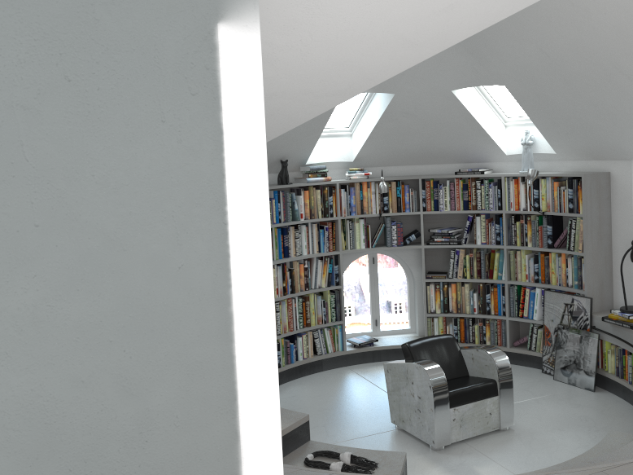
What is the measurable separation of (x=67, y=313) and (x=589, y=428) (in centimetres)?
495

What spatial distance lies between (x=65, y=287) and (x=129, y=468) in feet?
2.22

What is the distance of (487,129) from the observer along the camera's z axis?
7455mm

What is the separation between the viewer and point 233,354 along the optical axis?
8.80 ft

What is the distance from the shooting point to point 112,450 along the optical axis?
2555 mm

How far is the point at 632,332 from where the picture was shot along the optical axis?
251 inches

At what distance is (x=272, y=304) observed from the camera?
2.72 metres

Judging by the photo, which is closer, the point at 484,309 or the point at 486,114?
the point at 486,114

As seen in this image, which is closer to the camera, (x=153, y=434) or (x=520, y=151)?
(x=153, y=434)

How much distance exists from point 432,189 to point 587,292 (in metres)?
1.97

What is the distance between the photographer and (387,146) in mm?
7878

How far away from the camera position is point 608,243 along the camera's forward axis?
7.07 meters

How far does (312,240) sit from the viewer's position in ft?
25.7

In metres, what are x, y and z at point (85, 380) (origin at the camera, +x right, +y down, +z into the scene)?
(-0.78, 0.48, 2.50)

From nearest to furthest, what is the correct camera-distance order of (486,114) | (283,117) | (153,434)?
(153,434) → (283,117) → (486,114)

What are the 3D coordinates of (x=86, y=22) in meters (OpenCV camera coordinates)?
(-0.76, -0.71, 2.37)

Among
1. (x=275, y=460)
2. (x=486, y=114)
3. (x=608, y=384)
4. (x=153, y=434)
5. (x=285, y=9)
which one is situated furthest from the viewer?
(x=486, y=114)

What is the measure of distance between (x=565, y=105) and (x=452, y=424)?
9.58ft

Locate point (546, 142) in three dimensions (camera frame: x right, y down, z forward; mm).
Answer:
(2405, -994, 7437)

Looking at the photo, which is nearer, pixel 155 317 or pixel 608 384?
pixel 155 317

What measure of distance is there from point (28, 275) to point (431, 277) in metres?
6.11

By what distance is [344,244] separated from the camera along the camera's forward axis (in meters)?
7.99

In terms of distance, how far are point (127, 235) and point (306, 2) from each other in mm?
1383
